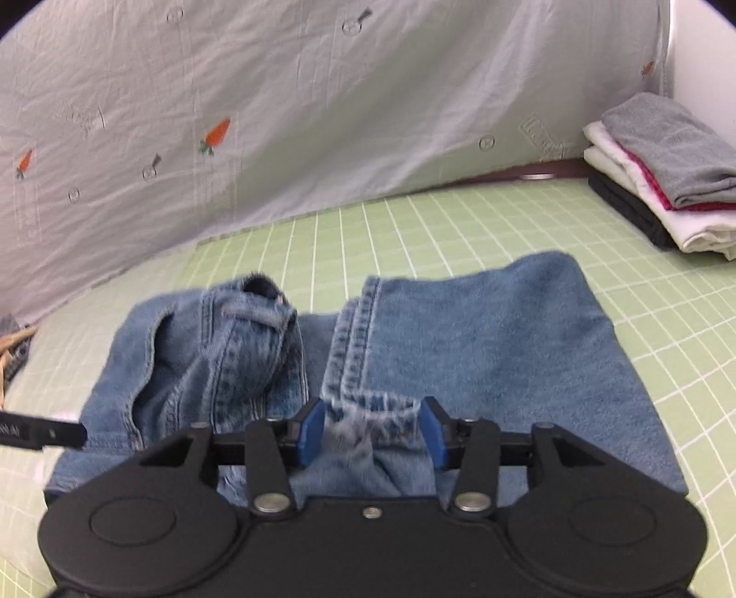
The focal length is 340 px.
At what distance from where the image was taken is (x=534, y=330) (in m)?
0.246

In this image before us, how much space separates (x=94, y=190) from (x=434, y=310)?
2.050ft

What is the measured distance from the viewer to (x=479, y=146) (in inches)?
18.92

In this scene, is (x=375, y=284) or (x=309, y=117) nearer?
(x=375, y=284)

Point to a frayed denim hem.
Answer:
[373,414]

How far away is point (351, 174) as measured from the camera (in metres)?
0.522

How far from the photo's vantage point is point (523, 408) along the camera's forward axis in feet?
0.701

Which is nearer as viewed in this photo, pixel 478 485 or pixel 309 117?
pixel 478 485

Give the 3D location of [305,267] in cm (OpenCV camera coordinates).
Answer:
(-8.6, -6.5, 41.0)

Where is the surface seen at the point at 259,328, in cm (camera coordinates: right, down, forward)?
(-8.1, 0.6, 22.9)

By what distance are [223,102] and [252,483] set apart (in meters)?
0.550

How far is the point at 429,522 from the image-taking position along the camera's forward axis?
0.051 metres

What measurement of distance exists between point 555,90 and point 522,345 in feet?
1.547

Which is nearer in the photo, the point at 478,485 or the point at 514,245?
the point at 478,485

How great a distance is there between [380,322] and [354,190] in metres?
0.337

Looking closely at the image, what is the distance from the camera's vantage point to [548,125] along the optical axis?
465 mm

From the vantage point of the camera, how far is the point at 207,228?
533 mm

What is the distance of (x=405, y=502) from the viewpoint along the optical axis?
0.057m
